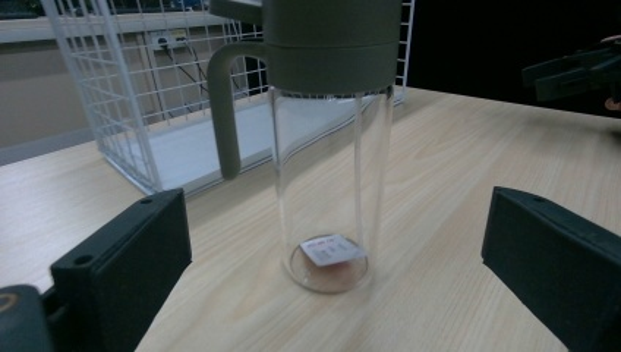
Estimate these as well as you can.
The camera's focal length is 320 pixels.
A string stretched from pixel 268,294 to pixel 267,189 would measure 116 millimetres.
A string stretched from pixel 413,302 to pixel 161,282 would measure 143 millimetres.
A string stretched from pixel 393,307 to pixel 375,217 would measure 52 millimetres.
